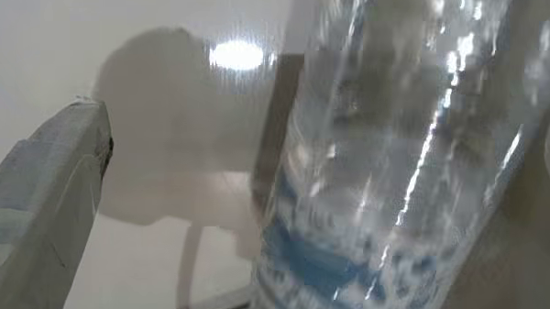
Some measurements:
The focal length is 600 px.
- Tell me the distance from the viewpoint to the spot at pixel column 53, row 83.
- It's about 22 cm away.
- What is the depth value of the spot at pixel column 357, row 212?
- That's 17 cm.
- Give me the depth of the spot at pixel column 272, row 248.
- Depth: 19 cm.
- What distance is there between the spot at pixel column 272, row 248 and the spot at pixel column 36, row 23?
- About 11 cm, straight-line.
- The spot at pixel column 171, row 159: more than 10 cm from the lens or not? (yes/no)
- yes
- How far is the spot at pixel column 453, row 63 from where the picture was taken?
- Somewhere near 15 cm.
